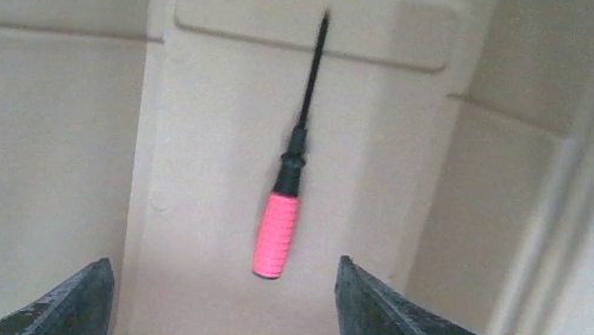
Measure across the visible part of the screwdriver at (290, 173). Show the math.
True size ≈ 16.1 cm
Edges: (264, 278), (329, 19)
Size in the image = √((329 − 264)² + (278 − 19)²) = 267 px
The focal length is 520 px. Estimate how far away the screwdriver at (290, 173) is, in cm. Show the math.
Depth = focal length × true size / size in the image = 520 × 16.1 / 267 = 31.4 cm
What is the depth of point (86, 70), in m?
0.261
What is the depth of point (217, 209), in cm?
34.8
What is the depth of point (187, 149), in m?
0.342
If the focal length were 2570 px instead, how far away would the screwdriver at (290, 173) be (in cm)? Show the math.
Depth = focal length × true size / size in the image = 2570 × 16.1 / 267 = 155.0 cm
